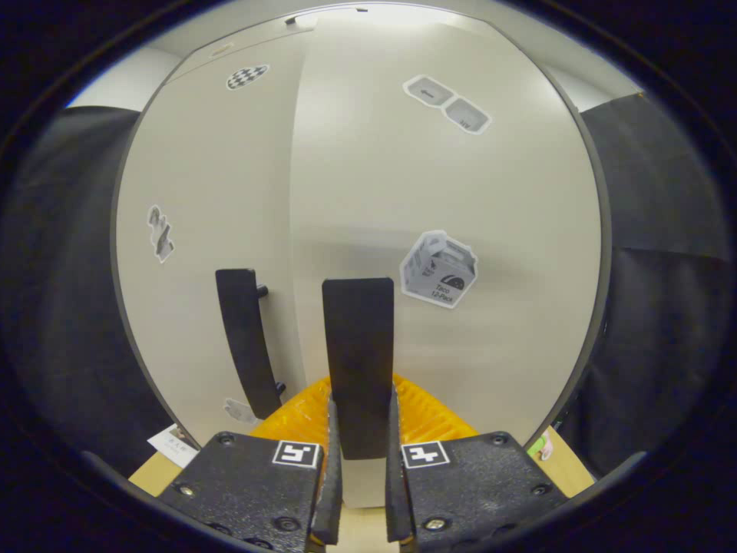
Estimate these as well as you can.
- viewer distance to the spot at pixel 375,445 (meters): 0.111
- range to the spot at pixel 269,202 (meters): 0.159
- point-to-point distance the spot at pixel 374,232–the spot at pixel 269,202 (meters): 0.080
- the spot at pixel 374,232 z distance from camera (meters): 0.146
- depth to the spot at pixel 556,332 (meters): 0.159
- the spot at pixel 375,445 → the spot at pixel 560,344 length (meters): 0.178
